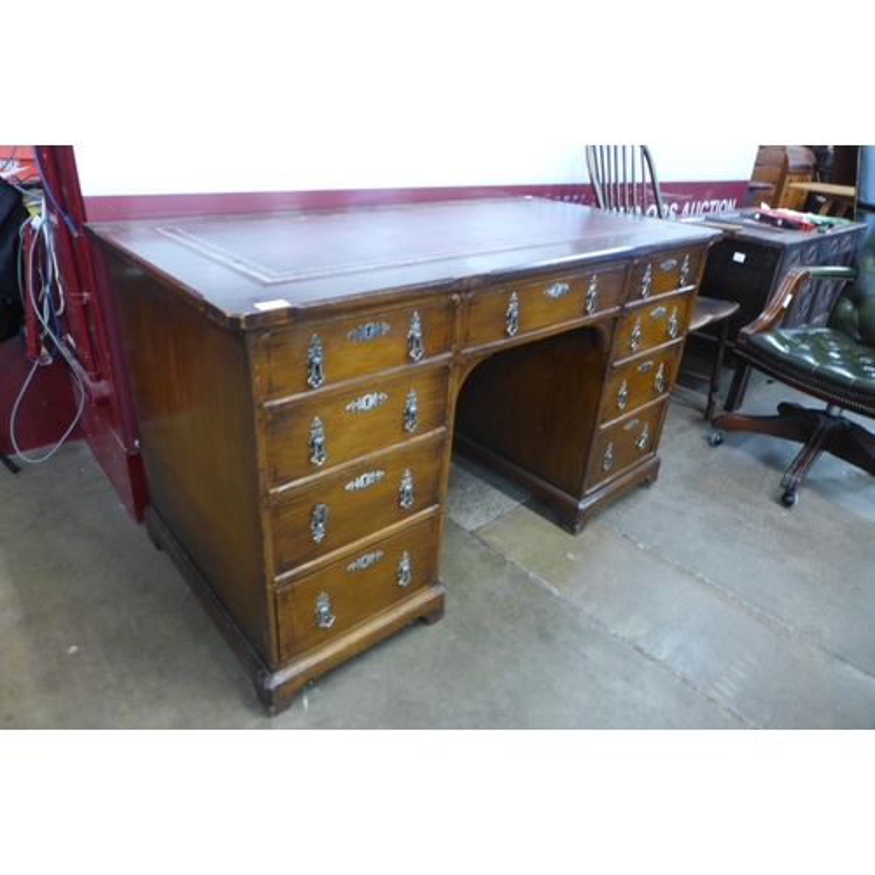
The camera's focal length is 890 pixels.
Operator: I need the actual distance from the surface at <473, 286> to the pedestal desk located at <384, 392>, not the on-screen one. [feet] No need to be exact. Reply in plain English.
Robot: The 3D distance between the surface at <473, 286> and the pedestal desk located at <384, 392> comes to 1 foot.
Operator: I want to know how far the brown leather desk top is from the camera. [feet] No need to be exact. Reply in plain English.
Robot: The distance from the camera to the brown leather desk top is 6 feet.
Operator: How far is the surface at <137, 585> to the brown leather desk top located at <371, 251> (feet)? No need to be exact. Reply in plain English.
Robot: distance from the surface at <137, 585> to the brown leather desk top located at <371, 251> is roughly 4 feet
Operator: I need to know: is the surface at <473, 286> nearer the camera than the surface at <818, 520> is?
Robot: Yes.
